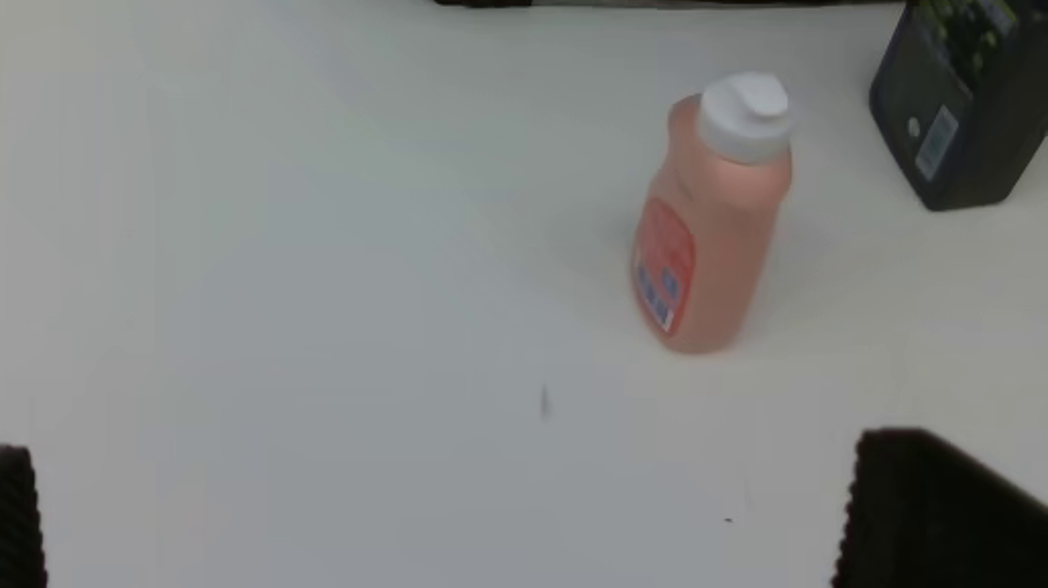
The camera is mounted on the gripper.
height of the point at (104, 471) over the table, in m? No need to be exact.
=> 0.00
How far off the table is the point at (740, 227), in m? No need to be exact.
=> 0.07
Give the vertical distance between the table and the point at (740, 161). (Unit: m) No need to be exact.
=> 0.10
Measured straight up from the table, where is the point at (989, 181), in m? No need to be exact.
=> 0.02
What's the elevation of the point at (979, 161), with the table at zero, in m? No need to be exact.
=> 0.03
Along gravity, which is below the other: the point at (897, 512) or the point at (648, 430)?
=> point at (648, 430)
